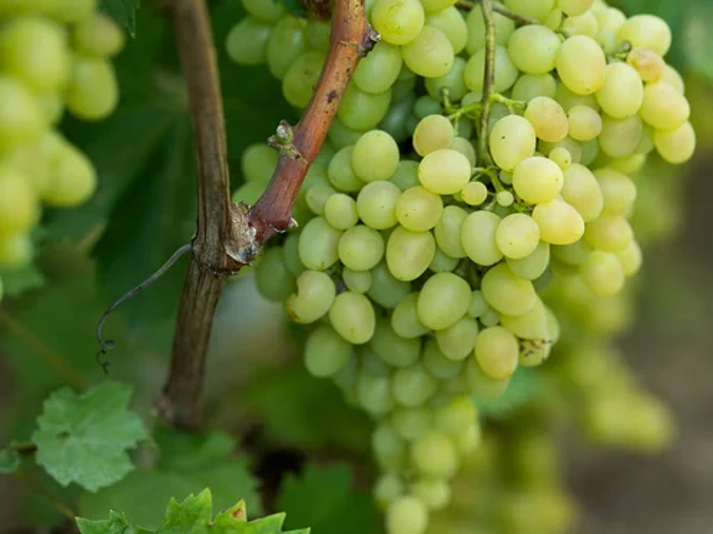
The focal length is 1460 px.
will need to grip the thin twig at x=500, y=12, how wide is it
Answer in millimeters. Roughly is fine.
3mm.

In this image, which is closer: the curled tendril or the green leaf at x=178, y=478?
[1] the curled tendril
[2] the green leaf
[1]

